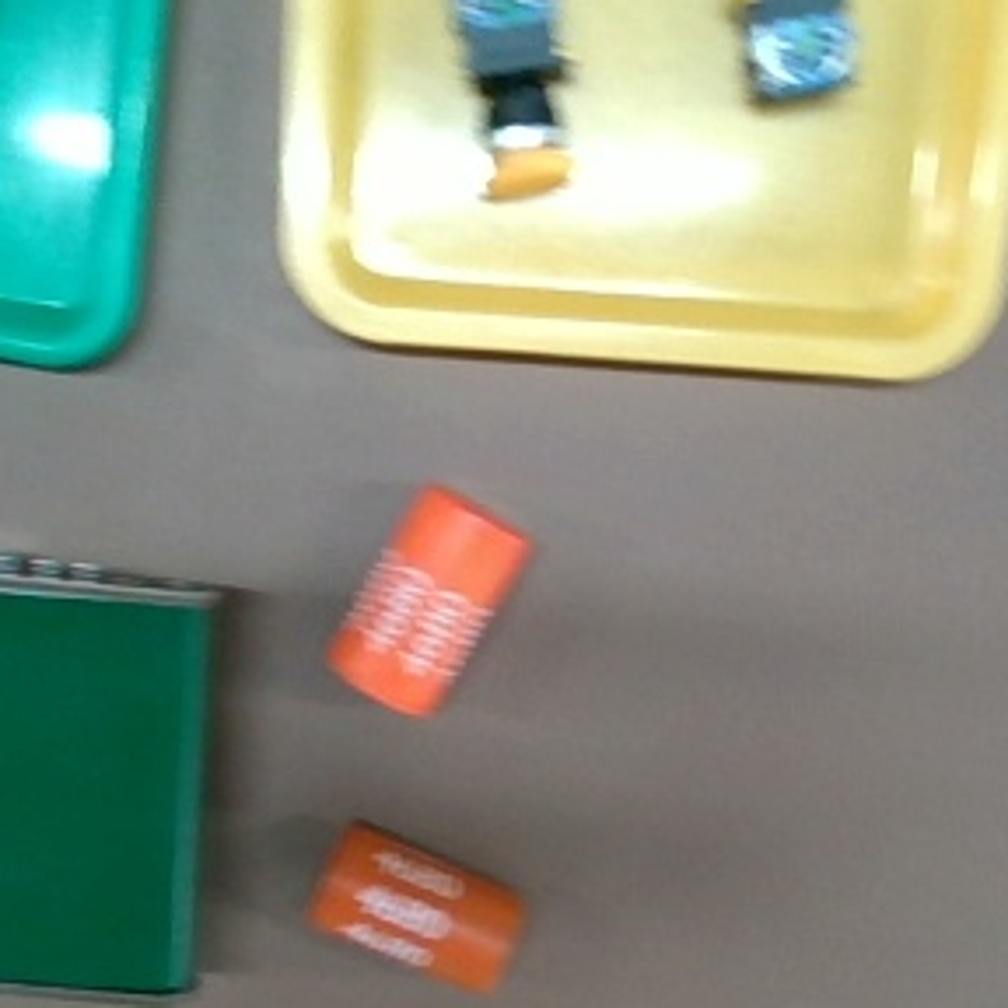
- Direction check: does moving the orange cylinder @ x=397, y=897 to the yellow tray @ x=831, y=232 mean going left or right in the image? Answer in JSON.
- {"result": "right"}
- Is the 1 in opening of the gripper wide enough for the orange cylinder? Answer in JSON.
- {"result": false}
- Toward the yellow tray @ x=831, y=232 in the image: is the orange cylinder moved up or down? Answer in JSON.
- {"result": "up"}
